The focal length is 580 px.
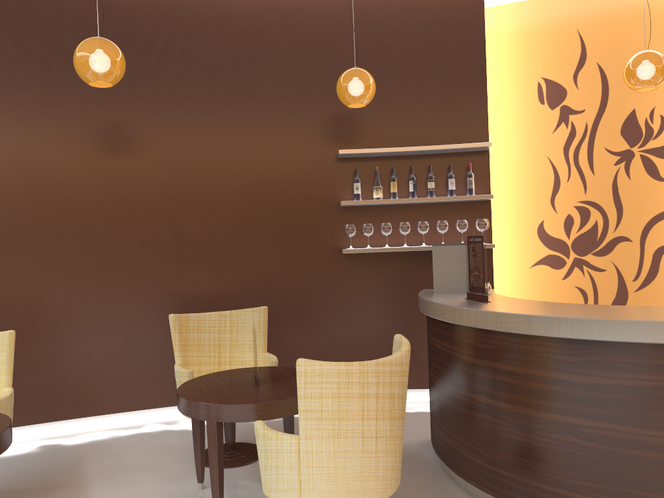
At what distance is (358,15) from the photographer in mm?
5225

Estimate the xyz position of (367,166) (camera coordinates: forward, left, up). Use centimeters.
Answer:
(525, -32, 75)

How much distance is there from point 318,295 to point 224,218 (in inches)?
43.1

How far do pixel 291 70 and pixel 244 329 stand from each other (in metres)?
2.39

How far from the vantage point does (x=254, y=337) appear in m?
3.39

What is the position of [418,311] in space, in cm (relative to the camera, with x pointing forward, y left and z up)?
(525, -79, -57)

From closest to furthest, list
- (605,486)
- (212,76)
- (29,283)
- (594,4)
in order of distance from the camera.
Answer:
(605,486) → (29,283) → (212,76) → (594,4)

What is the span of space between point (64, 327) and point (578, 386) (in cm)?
392

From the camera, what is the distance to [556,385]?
2773mm

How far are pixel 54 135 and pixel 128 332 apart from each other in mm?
1732

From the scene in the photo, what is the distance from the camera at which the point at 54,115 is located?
185 inches

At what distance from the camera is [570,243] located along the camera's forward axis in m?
5.63

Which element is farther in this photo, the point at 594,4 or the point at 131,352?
the point at 594,4

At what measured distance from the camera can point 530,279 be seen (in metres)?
5.78

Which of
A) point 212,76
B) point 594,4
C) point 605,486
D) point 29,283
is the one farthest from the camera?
point 594,4

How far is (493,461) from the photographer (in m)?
3.08

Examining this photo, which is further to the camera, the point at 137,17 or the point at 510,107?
the point at 510,107

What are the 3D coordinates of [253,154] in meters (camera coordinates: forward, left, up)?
(5.16, 0.70, 0.85)

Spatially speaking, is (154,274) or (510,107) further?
(510,107)

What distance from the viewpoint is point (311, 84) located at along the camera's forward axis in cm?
522

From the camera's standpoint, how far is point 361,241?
5263mm

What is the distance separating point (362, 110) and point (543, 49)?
198 centimetres

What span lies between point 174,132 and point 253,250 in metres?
1.23
